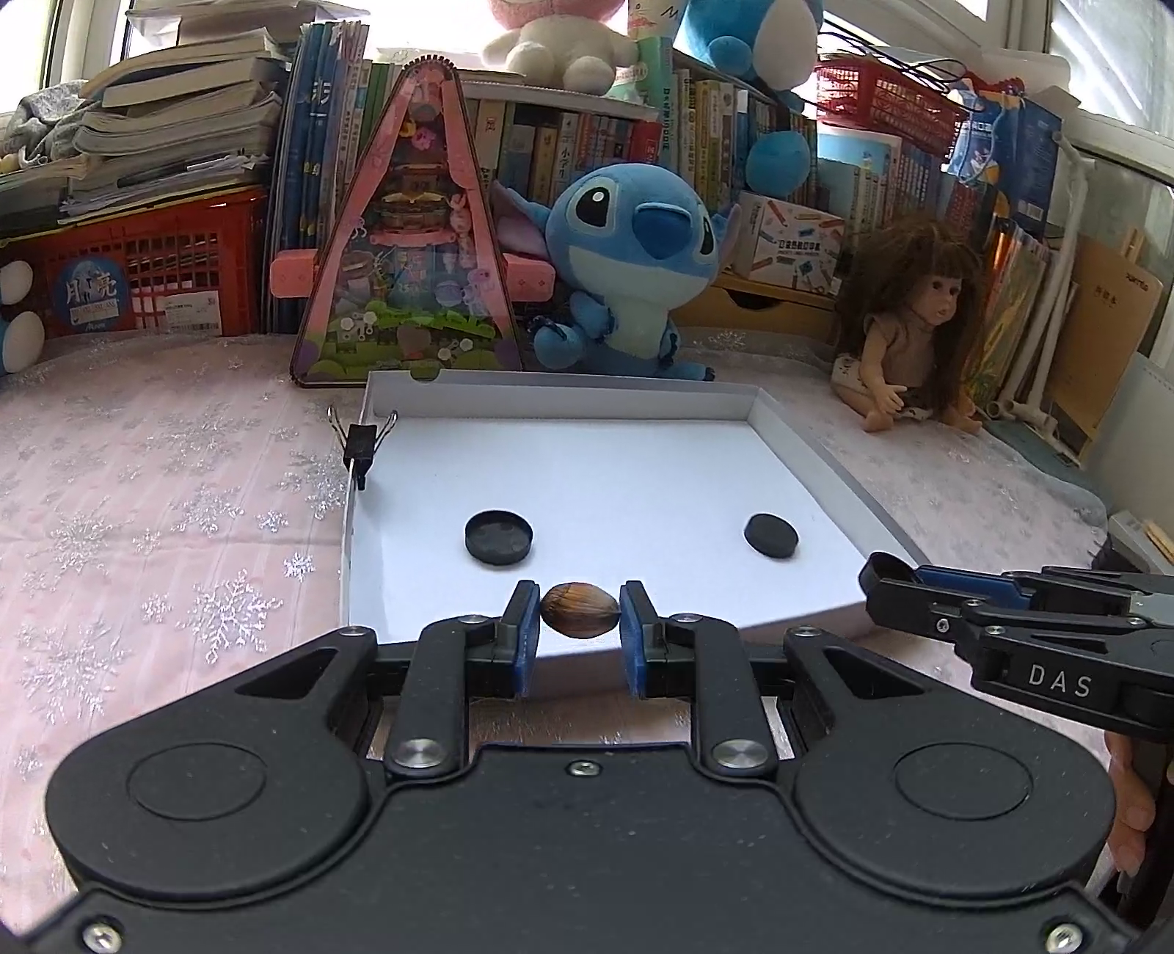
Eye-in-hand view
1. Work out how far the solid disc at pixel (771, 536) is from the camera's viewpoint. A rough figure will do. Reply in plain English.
I'd say 31 cm.
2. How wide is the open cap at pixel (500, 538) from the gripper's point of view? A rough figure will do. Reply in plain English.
roughly 3 cm
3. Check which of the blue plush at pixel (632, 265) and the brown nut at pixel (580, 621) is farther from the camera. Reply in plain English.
The blue plush, it's more distant.
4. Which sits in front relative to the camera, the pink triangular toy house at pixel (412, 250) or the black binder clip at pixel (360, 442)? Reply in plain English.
Pretty sure it's the black binder clip.
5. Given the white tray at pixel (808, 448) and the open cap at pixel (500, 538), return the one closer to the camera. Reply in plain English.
The open cap is the nearer one.
